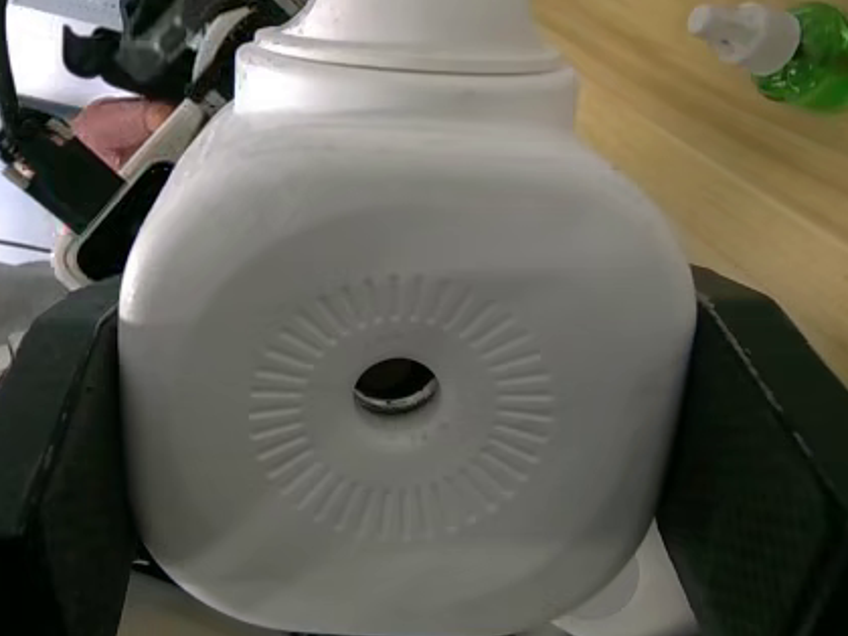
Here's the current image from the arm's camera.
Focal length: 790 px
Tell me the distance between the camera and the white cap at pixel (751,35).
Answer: 32.5 centimetres.
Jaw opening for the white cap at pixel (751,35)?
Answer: 2.6 centimetres.
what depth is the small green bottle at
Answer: 32.9 centimetres.
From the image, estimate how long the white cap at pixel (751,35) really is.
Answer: 4.5 centimetres.
